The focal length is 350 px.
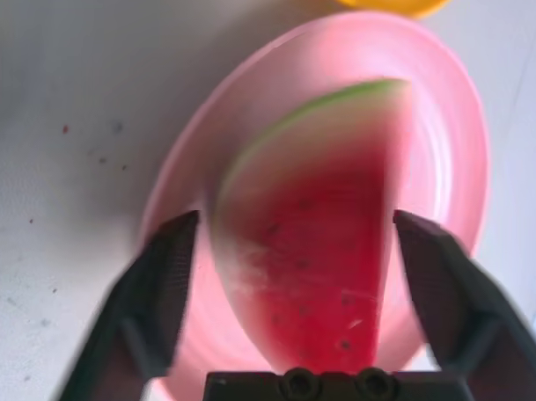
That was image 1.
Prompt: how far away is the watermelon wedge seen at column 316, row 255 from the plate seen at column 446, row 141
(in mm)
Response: 116 mm

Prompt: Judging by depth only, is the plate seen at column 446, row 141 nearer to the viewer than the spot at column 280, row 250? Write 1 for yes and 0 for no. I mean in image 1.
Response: 0

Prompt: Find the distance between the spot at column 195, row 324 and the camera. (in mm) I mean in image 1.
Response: 134 mm

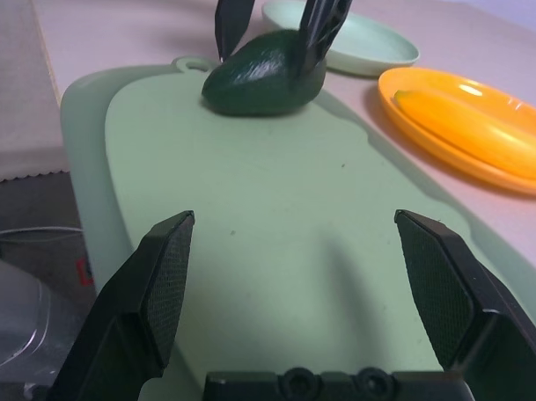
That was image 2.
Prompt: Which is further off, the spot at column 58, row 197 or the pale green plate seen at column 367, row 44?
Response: the spot at column 58, row 197

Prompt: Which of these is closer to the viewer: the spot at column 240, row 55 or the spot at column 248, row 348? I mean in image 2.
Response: the spot at column 248, row 348

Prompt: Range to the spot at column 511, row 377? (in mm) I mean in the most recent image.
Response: 71 mm

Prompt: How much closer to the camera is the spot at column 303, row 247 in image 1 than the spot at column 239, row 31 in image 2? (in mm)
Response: 135 mm

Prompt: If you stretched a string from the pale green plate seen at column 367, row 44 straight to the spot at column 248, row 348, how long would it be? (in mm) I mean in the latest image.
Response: 422 mm

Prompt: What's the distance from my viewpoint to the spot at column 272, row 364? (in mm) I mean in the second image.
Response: 130 mm

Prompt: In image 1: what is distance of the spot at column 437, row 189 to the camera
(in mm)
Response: 204 mm

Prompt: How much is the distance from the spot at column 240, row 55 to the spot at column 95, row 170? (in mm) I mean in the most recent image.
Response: 121 mm

